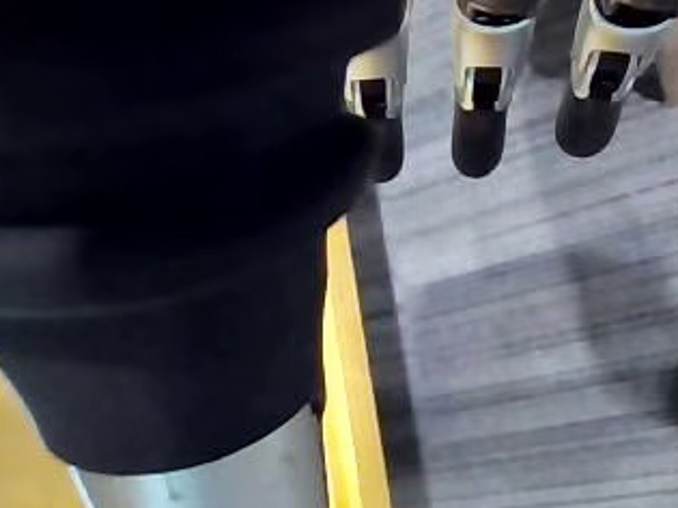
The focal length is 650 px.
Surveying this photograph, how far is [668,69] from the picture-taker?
1.677 feet

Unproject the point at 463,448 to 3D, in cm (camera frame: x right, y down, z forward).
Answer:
(12.0, 18.7, 61.1)

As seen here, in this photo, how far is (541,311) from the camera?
603 millimetres

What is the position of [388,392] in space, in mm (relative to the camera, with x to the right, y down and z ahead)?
(51, 142, 657)

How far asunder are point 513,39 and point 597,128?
39 millimetres

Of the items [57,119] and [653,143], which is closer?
[57,119]

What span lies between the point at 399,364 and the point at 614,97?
1.698 ft

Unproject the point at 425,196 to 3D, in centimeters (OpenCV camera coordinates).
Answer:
(8.9, -5.8, 67.9)

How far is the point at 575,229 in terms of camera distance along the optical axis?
1.978ft

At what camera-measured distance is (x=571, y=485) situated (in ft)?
1.84

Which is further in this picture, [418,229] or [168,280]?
[418,229]

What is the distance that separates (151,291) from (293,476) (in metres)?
0.03

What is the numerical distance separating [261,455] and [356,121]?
0.03 m

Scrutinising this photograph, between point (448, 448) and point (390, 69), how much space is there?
0.54 metres

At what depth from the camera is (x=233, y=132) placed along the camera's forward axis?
5.1 centimetres

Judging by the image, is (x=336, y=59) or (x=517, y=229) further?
(x=517, y=229)

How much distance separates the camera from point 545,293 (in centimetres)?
60.5

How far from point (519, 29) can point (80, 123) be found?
132 millimetres

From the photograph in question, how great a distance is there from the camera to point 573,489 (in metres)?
0.56

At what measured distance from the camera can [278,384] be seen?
0.06 meters

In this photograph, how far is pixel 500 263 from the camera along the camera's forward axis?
2.065 ft
